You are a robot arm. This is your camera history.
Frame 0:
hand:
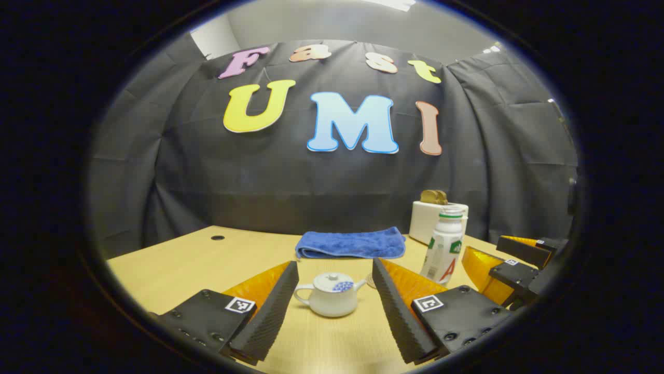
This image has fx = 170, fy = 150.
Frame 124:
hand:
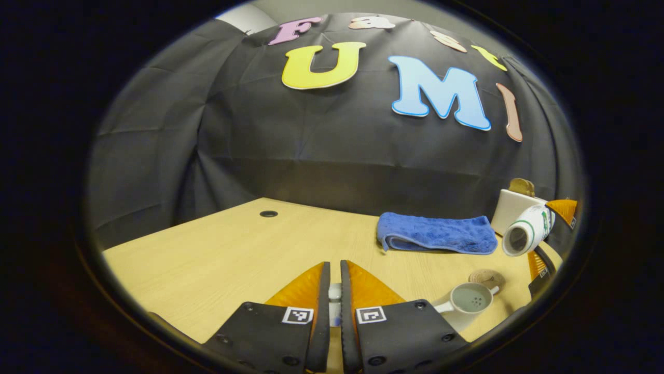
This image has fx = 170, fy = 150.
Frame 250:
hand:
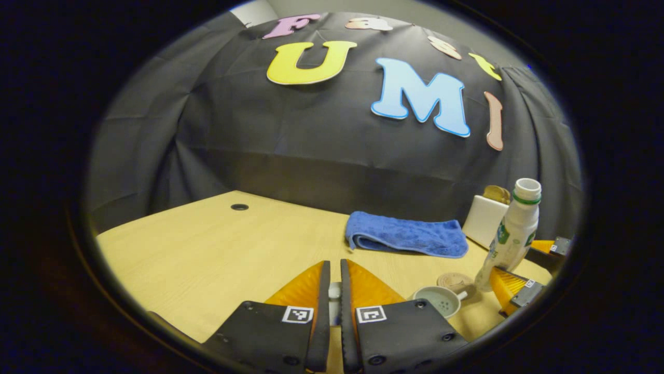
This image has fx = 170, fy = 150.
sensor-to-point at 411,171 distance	54.3 centimeters.
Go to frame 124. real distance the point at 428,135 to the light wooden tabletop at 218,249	69.3 centimeters.
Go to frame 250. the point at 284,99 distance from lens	52.8 centimeters.
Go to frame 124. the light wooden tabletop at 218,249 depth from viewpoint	26.2 centimeters.
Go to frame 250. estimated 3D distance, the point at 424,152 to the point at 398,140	10.8 centimeters.
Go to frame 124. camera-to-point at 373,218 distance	56.7 centimeters.
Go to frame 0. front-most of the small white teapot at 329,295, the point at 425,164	The small white teapot at 329,295.
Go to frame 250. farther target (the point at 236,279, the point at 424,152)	The point at 424,152.
